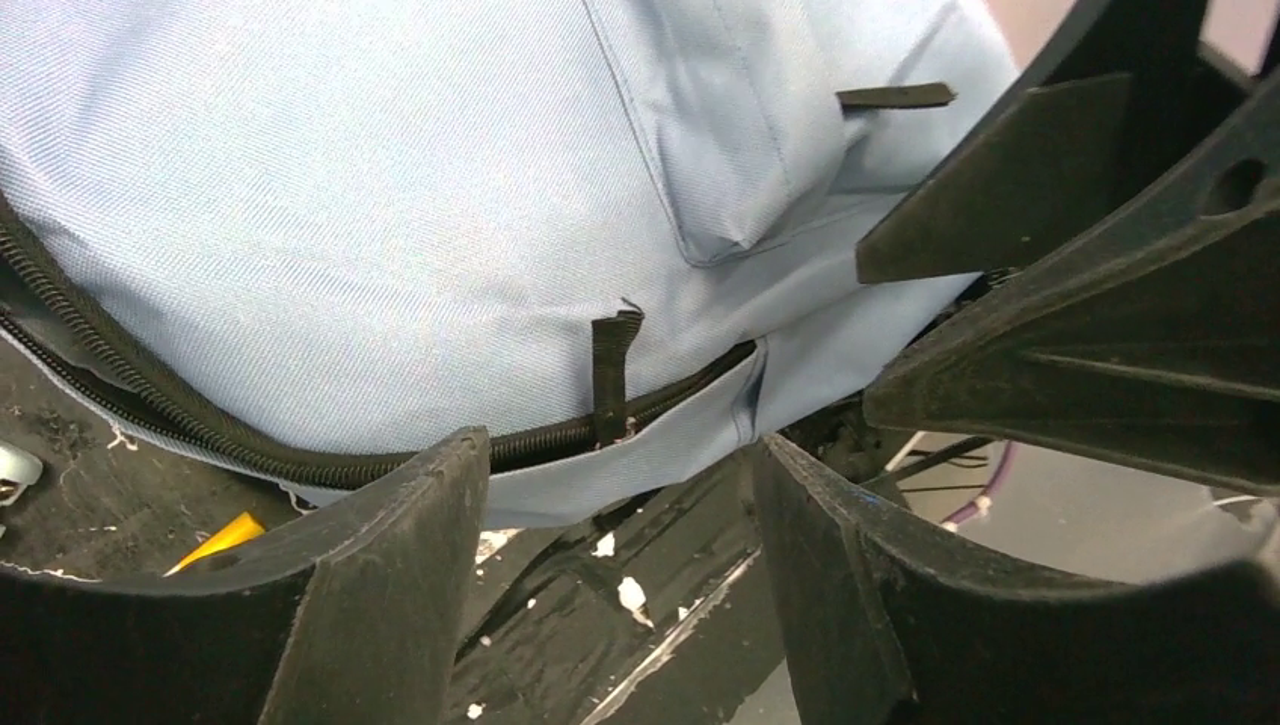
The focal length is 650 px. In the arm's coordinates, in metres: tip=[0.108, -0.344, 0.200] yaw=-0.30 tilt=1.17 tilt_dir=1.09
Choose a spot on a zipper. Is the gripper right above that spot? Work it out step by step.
Zipper: at (196, 432)
Where the gripper would land: (541, 470)
Error right in the picture ≈ -0.094 m
Error up in the picture ≈ 0.006 m
Picture right, in the arm's axes = (cos(yaw), sin(yaw)) = (cos(-0.30), sin(-0.30)) = (0.955, -0.296)
Picture up, in the arm's axes = (-sin(yaw), cos(yaw)) = (0.296, 0.955)
Move = error right × picture right + error up × picture up = -0.094 × (0.955, -0.296) + 0.006 × (0.296, 0.955) = (-0.088, 0.034) m
Target = tip + move = (0.108, -0.344) + (-0.088, 0.034) = (0.020, -0.310) m
Length of the move = √((-0.088)² + 0.034²) = 0.094 m
Lined up (within 0.02 m)? 0.094 ≥ 0.02, so no
